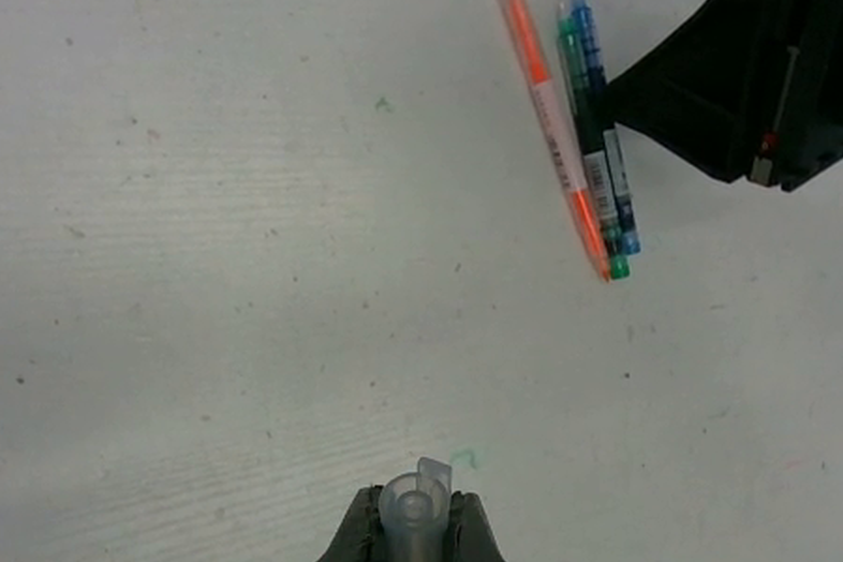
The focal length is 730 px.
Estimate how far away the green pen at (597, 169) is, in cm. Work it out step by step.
Physical size ~ 12.3 cm
Edge pixels: (560, 6), (622, 278)
Apparent size = sqrt((622 - 560)**2 + (278 - 6)**2) = 279 px
Distance from the camera = focal length * physical size / apparent size = 730 * 12.3 / 279 = 32.2 cm
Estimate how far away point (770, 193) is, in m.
0.40
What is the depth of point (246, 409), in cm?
26.4
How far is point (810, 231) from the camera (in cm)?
42.3
